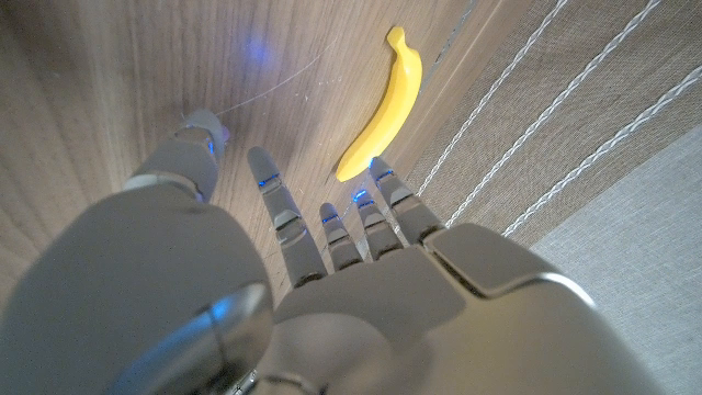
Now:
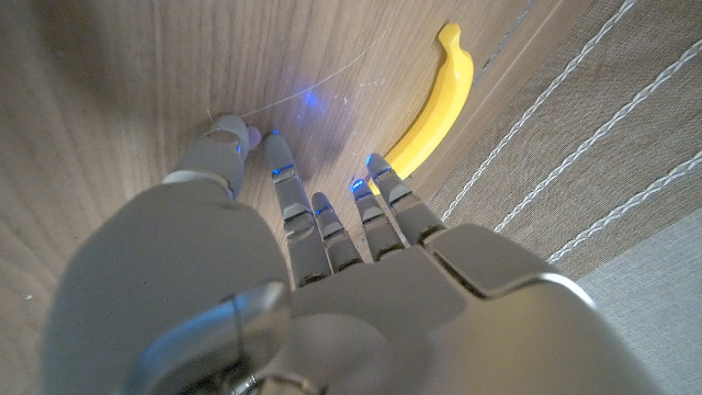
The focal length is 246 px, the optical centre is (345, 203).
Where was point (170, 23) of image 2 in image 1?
moved
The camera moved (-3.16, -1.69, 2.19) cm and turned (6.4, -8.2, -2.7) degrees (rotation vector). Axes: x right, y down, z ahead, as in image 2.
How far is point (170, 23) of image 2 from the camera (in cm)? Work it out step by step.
Same point in image 1: it moved, so can't triangulate
Depth by eye ~ 7.3 cm
